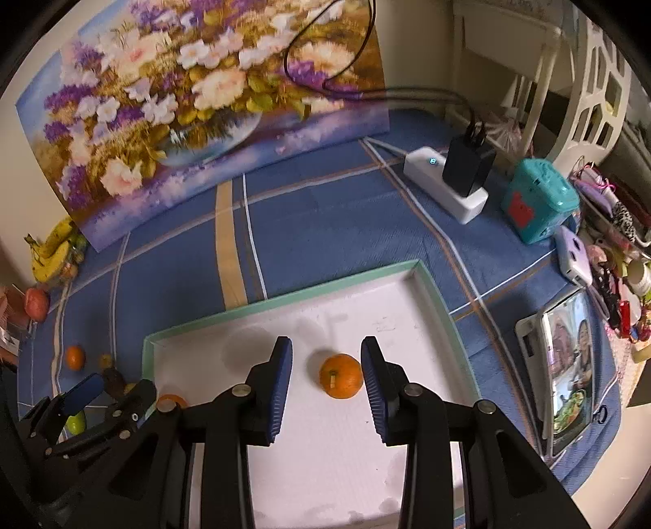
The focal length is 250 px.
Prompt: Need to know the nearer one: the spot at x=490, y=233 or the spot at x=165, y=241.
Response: spot at x=490, y=233

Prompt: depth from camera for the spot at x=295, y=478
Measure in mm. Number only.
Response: 162

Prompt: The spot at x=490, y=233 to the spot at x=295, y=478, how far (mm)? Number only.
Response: 328

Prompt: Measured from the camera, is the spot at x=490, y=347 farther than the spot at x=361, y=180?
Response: nope

